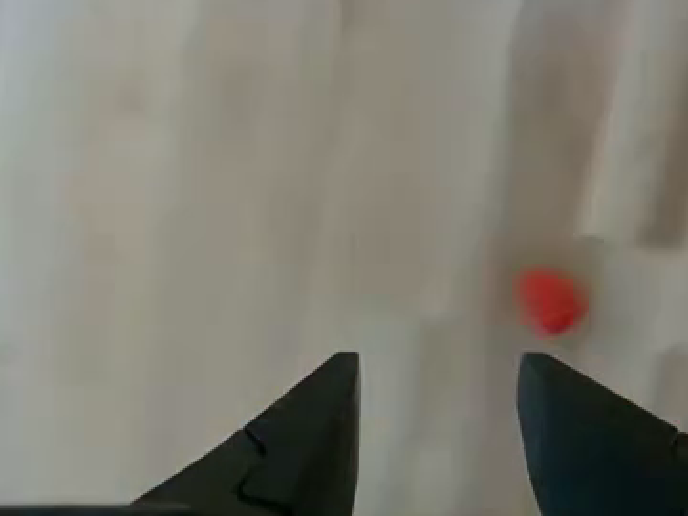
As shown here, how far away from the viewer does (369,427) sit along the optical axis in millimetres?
269

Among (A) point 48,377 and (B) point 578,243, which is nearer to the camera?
(B) point 578,243

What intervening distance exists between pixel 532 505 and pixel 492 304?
0.296ft

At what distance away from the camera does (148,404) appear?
0.284 metres

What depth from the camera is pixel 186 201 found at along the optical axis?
273mm

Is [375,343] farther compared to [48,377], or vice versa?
[48,377]

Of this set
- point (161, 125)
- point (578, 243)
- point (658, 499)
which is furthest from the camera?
point (161, 125)

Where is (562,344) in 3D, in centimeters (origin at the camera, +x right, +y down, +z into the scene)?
(9.2, 3.7, 25.3)

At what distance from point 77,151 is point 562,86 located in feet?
0.680

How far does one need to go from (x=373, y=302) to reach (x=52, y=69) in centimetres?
17.0

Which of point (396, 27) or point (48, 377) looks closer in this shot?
point (396, 27)

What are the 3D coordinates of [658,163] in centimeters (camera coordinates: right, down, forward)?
(12.7, -3.8, 24.1)

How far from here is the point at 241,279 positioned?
0.893 ft

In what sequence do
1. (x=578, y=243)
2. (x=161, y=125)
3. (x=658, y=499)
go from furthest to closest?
(x=161, y=125)
(x=578, y=243)
(x=658, y=499)

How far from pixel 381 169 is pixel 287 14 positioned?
0.074 metres

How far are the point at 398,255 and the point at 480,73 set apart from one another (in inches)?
3.20

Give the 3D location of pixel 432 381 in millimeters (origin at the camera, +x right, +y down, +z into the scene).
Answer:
(38, 53, 263)

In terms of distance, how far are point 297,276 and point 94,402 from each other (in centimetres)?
11.1

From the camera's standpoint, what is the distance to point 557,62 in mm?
245

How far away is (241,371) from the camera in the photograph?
10.85 inches

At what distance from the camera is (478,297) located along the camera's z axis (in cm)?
25.7

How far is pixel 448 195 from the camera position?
0.838 ft

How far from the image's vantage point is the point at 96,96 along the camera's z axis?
0.276 meters
